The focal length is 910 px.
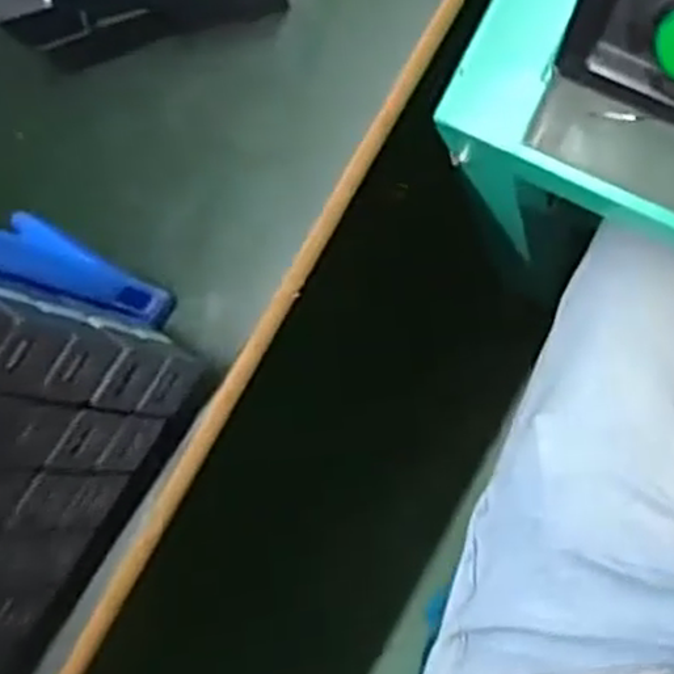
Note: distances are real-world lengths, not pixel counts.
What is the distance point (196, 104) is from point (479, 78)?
13.6 cm

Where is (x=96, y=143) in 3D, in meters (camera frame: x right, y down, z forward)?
(-0.108, -0.091, 0.440)

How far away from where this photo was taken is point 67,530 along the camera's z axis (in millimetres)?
376

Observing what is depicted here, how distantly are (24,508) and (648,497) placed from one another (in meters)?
0.302

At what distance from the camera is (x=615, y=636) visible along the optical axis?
47.2 cm

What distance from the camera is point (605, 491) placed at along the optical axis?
479 millimetres

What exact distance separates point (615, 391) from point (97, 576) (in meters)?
0.268

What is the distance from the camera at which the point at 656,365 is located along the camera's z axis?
1.550 feet

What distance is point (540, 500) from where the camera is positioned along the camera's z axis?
49.3 centimetres

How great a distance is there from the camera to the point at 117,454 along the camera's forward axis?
378 mm

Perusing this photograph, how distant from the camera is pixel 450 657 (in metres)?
0.537

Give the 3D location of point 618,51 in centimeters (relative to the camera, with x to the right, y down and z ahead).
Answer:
(13.0, -13.2, 39.5)

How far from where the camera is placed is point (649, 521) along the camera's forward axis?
0.472 meters

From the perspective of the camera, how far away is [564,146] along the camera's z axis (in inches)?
16.36

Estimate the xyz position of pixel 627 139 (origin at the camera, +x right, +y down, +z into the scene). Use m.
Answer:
(0.139, -0.094, 0.411)
